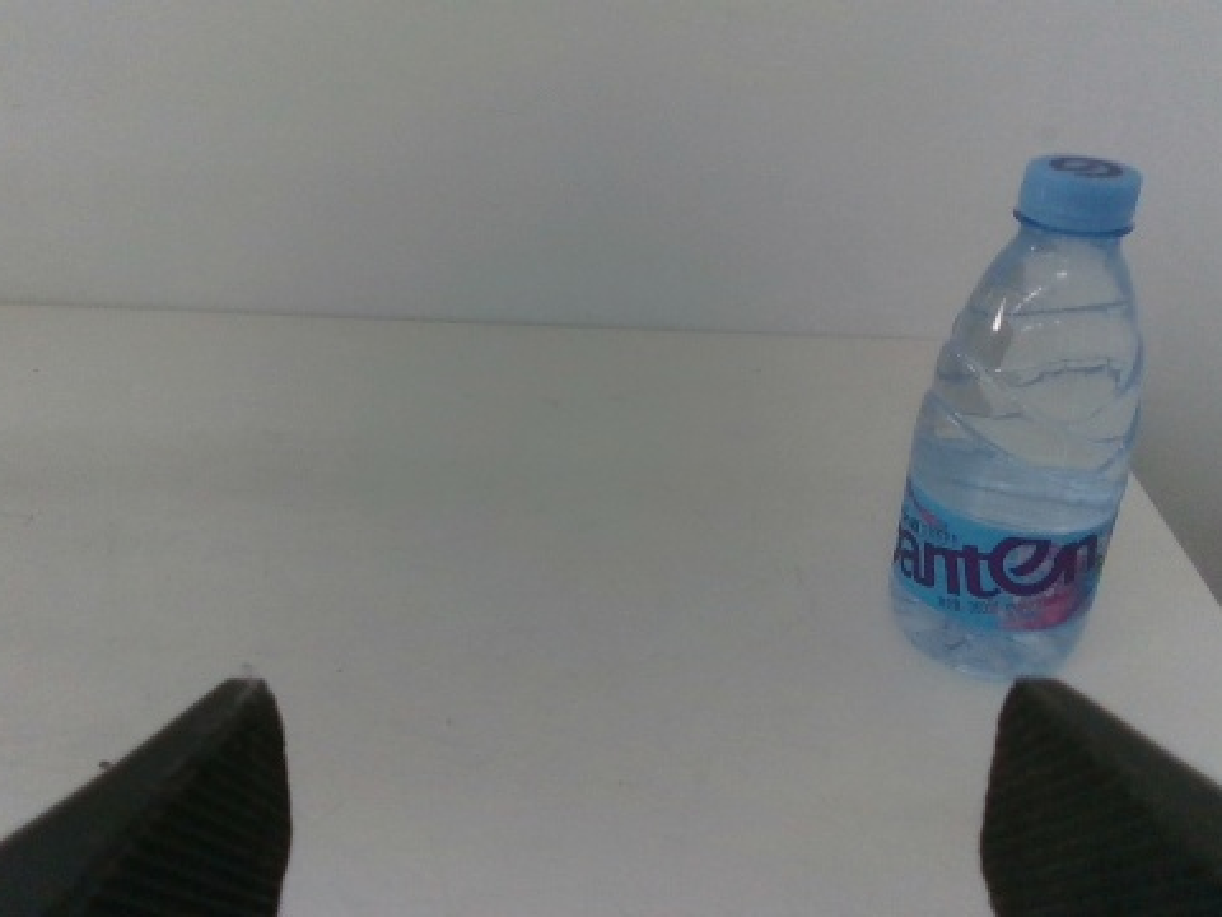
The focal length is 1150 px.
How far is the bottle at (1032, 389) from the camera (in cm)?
36.2
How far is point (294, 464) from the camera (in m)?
0.497
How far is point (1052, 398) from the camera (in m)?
0.343
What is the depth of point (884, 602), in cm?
41.9
